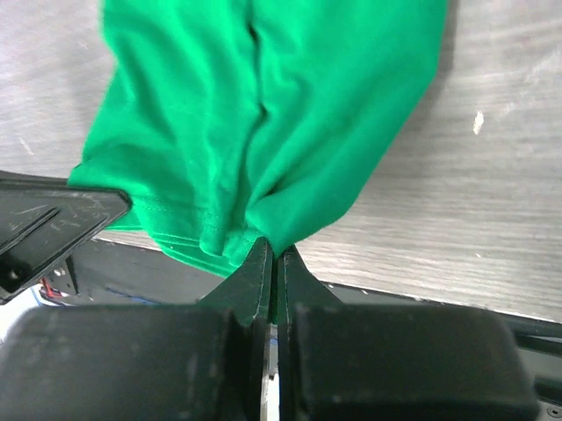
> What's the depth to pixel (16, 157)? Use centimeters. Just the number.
38.6
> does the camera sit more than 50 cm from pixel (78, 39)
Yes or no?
No
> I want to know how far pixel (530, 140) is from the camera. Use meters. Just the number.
0.144
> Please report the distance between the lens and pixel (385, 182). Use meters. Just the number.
0.182
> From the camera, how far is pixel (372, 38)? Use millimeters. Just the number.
151
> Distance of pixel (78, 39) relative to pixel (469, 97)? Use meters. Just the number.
0.282
